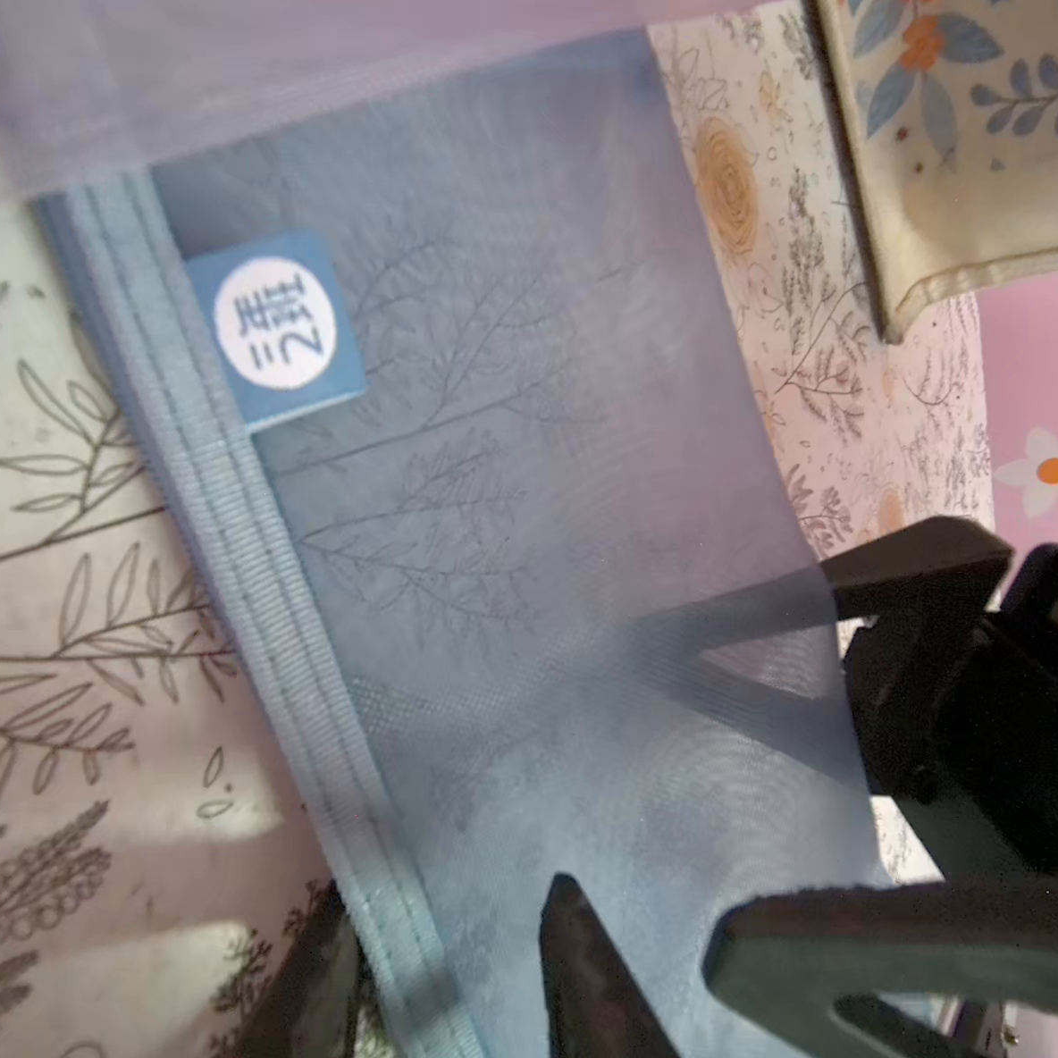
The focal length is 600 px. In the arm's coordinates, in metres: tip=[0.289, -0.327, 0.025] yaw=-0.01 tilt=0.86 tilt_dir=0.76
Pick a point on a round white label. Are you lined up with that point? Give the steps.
Round white label: pixel (274, 314)
Going straight down, the gripper lands at: (428, 878)
Error right in the picture ≈ -0.031 m
Error up in the picture ≈ 0.082 m
Picture right, in the arm's axes = (cos(yaw), sin(yaw)) = (cos(-0.01), sin(-0.01)) = (1.000, -0.010)
Picture up, in the arm's axes = (-sin(yaw), cos(yaw)) = (0.010, 1.000)
Move = error right * picture right + error up * picture up = -0.031 * (1.000, -0.010) + 0.082 * (0.010, 1.000) = (-0.030, 0.082) m
New position = tip + move = (0.289, -0.327) + (-0.030, 0.082) = (0.259, -0.245) m
Length of the move = sqrt((-0.030)^2 + 0.082^2) = 0.087 m
Lined up (within 0.02 m)? 0.087 >= 0.02, so no
